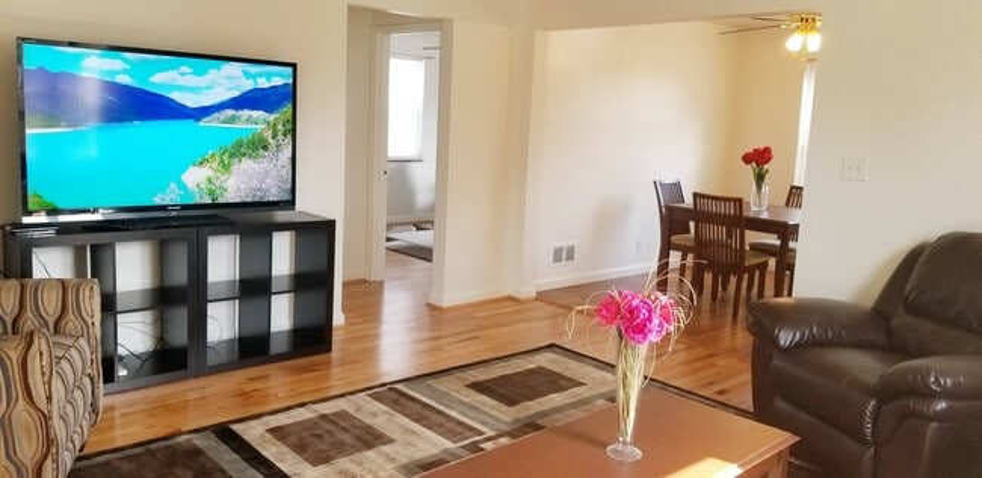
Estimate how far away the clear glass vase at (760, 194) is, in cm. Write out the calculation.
Edges: (765, 180), (762, 211)
Real span ≈ 22.6 cm
Apparent span = √((765 - 762)² + (211 - 180)²) = 31 px
Focal length ≈ 760 px
Distance from the camera = focal length · real span / apparent span = 760 · 22.6 / 31 = 554.1 cm
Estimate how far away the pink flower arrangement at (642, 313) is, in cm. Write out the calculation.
Edges: (594, 314), (679, 319)
Real span ≈ 22.2 cm
Apparent span = √((679 - 594)² + (319 - 314)²) = 85 px
Distance from the camera = focal length · real span / apparent span = 760 · 22.2 / 85 = 198.5 cm
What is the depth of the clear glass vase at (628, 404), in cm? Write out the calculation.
Edges: (630, 341), (623, 461)
Real span ≈ 32.9 cm
Apparent span = √((630 - 623)² + (461 - 341)²) = 120 px
Distance from the camera = focal length · real span / apparent span = 760 · 32.9 / 120 = 208.4 cm
